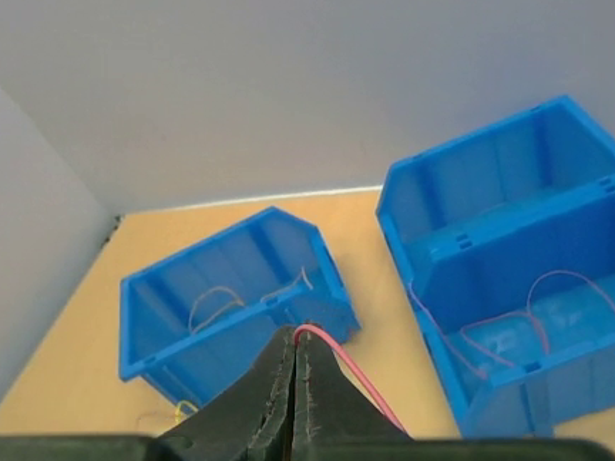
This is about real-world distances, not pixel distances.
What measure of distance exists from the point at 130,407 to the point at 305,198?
37.7 centimetres

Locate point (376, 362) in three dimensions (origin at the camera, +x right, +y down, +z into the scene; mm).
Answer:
(73, 139, 587)

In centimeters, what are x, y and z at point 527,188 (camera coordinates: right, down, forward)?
(26.0, -4.9, 66.1)

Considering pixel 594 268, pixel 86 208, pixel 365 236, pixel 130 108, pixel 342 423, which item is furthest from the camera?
pixel 86 208

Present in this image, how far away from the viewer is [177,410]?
2.089 feet

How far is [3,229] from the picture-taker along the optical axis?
850 millimetres

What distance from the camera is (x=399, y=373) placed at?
1.860 feet

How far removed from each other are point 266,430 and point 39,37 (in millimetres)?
841

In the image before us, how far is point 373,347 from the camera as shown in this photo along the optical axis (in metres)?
0.601

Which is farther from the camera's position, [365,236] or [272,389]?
[365,236]

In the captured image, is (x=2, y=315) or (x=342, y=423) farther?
(x=2, y=315)

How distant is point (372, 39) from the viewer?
640 millimetres

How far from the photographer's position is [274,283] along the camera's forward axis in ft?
2.339

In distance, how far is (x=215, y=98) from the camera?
771 millimetres

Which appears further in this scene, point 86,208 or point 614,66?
point 86,208

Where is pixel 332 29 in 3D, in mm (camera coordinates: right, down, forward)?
(28, -226, 646)

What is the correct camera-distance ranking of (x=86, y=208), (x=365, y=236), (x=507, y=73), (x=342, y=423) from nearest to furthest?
(x=342, y=423) → (x=507, y=73) → (x=365, y=236) → (x=86, y=208)

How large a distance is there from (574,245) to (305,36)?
375mm

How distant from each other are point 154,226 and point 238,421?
2.941ft

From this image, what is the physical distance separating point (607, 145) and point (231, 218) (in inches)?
21.06

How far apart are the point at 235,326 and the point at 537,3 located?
43.5 centimetres

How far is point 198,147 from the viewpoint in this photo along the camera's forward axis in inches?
33.49

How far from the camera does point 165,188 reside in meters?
0.946
